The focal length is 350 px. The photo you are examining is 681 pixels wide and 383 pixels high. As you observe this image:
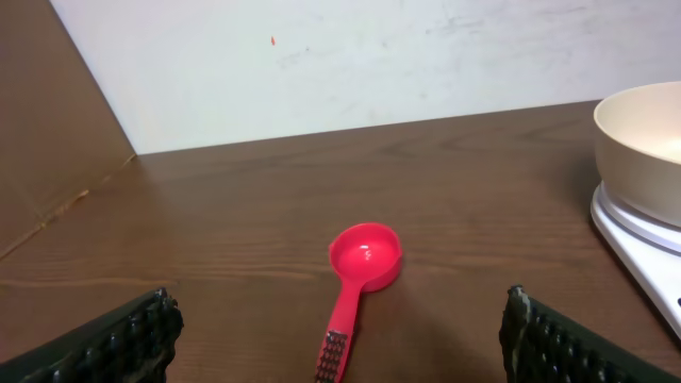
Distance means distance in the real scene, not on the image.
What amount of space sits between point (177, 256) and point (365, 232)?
225mm

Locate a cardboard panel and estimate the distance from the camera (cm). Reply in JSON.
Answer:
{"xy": [53, 139], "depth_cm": 54.5}

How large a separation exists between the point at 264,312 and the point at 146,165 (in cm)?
48.6

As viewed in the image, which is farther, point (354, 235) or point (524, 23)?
point (524, 23)

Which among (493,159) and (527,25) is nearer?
(493,159)

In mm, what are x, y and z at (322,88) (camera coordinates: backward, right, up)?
(-586, -34, 174)

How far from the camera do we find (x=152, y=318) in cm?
8.6

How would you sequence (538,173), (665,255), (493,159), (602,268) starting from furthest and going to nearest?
(493,159) → (538,173) → (602,268) → (665,255)

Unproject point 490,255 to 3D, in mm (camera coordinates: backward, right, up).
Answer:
(-314, 134, -58)

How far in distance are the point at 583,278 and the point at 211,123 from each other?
60.9 cm

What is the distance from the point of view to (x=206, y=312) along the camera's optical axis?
1.042 ft

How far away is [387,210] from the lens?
401mm

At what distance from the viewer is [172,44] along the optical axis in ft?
1.886

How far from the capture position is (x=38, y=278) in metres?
0.410

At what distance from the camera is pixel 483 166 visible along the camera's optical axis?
1.450ft

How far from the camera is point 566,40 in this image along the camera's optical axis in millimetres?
504

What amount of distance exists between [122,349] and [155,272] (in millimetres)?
346

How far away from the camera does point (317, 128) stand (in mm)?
626
